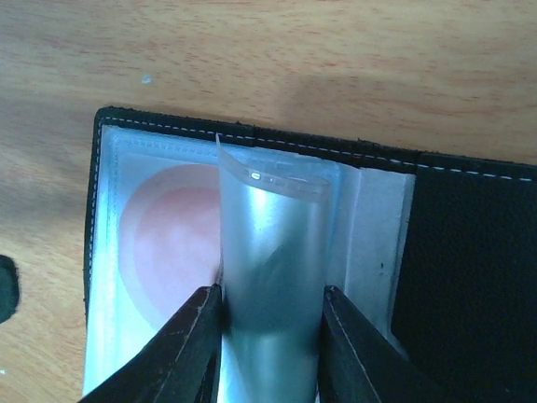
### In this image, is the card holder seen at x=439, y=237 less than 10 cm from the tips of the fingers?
Yep

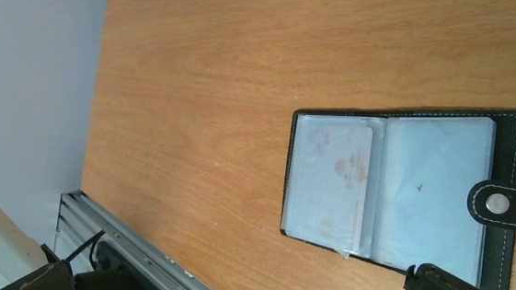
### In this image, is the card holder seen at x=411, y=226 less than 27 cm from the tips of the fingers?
Yep

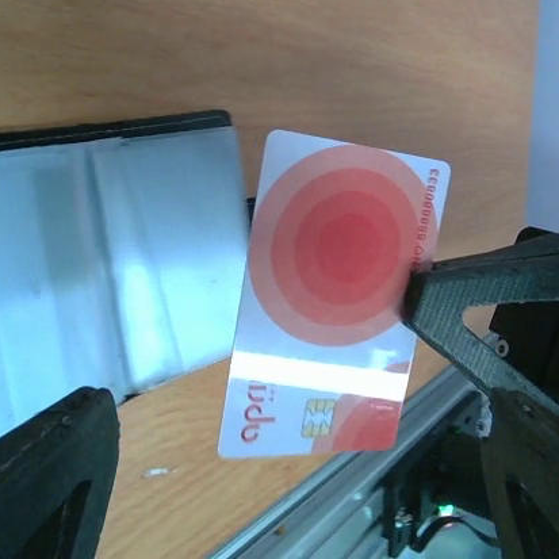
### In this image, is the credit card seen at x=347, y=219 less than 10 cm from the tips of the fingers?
Yep

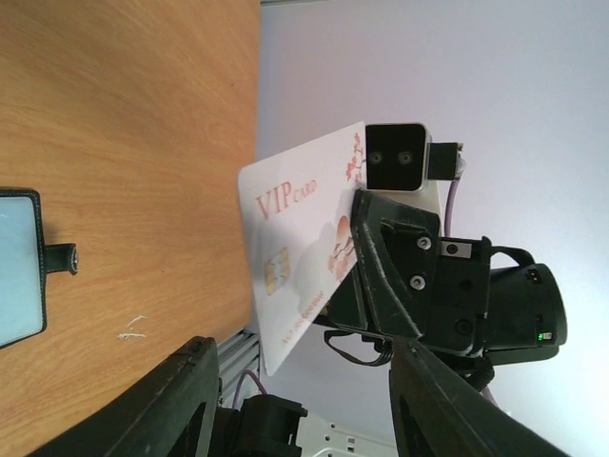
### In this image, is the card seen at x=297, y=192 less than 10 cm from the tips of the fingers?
Yep

